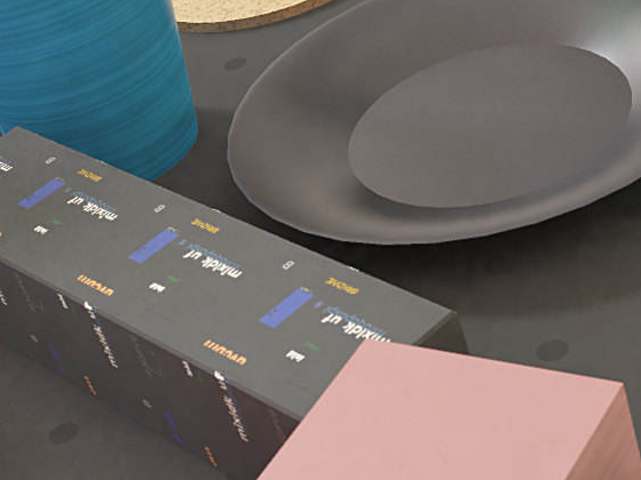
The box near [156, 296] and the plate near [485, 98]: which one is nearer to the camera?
box

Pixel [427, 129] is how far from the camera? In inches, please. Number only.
19.7

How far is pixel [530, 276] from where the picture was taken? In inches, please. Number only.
17.2

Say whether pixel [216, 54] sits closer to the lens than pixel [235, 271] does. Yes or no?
no

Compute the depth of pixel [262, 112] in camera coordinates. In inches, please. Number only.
20.2

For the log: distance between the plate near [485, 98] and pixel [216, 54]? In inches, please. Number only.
4.7

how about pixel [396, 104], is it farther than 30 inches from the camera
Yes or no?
no

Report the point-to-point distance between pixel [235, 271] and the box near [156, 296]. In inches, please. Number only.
0.8

